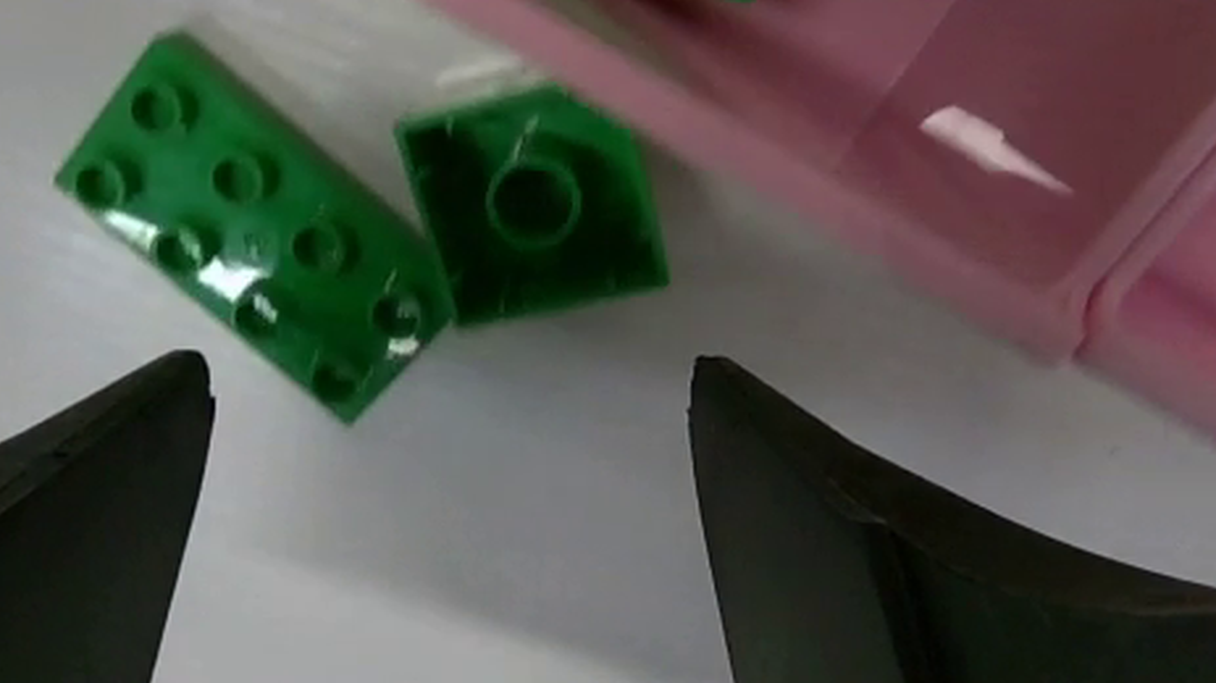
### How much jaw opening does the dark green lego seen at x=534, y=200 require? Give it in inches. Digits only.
1.2

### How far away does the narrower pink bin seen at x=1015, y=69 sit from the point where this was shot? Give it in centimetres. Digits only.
14.5

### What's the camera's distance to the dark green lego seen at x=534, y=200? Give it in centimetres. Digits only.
14.4

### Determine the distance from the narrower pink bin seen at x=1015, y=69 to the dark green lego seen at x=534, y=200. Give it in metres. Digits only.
0.071

